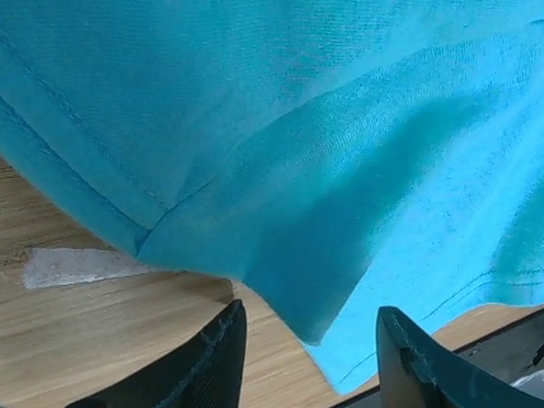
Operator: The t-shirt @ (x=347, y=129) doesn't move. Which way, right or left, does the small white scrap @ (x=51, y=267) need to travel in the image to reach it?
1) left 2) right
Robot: 2) right
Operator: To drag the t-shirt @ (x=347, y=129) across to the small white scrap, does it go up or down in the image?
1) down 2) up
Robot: 1) down
